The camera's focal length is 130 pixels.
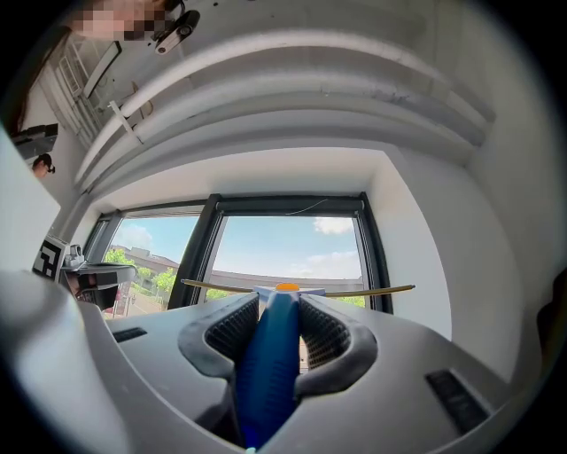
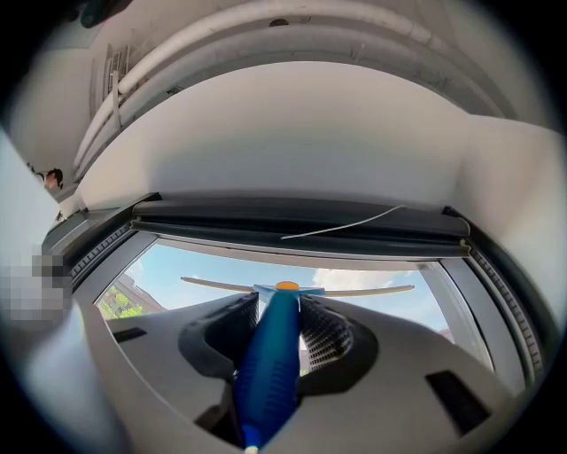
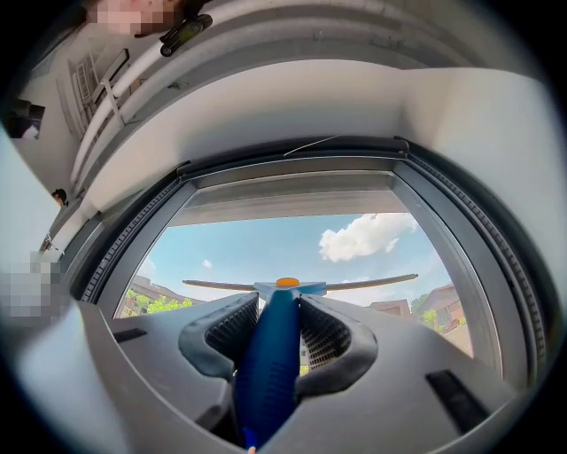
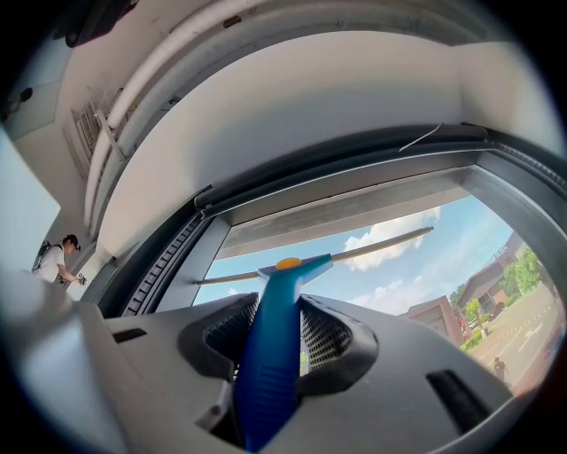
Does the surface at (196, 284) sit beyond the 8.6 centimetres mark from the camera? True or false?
true
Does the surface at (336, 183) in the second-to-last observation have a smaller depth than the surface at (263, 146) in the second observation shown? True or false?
false
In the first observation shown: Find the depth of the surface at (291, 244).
71.6 centimetres
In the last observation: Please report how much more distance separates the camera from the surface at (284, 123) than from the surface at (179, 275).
7.8 centimetres
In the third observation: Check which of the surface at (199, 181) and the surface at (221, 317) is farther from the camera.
the surface at (199, 181)
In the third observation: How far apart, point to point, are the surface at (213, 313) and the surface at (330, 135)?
54.7 centimetres
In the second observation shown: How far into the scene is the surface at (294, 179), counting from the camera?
26.1 centimetres
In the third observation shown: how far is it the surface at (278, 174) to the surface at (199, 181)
30.6 centimetres
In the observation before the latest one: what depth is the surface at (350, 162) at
35.9 centimetres
